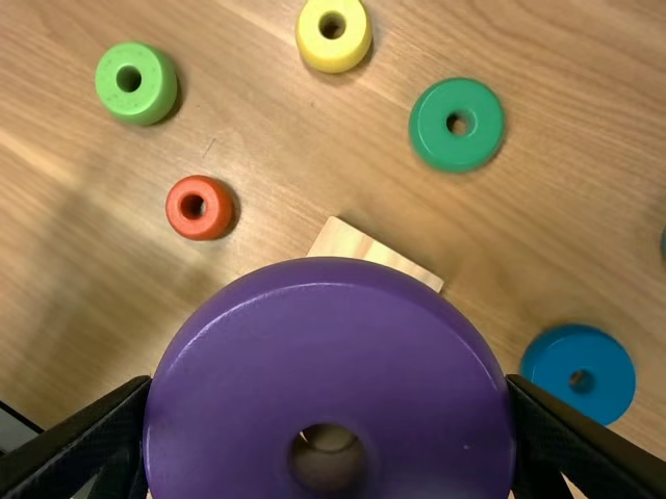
Depth of the surface at 30,371 from the viewer?
1: 0.169m
2: 0.305m
3: 0.094m
4: 0.052m
2
The surface at 398,429 is it farther from camera than the surface at 98,31?
1: Yes
2: No
2
Check which of the surface at 621,117 and the surface at 28,225 is farther from the camera.
1: the surface at 28,225
2: the surface at 621,117
1
what depth is the surface at 549,345 at
1: 0.387m
2: 0.163m
3: 0.251m
3
What's the distance from my viewpoint to the surface at 257,38?
1: 0.469m
2: 0.275m
2
